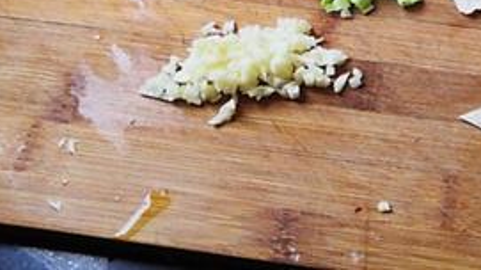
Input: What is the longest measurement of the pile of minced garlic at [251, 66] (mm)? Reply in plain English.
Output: Approximately 87 millimetres.
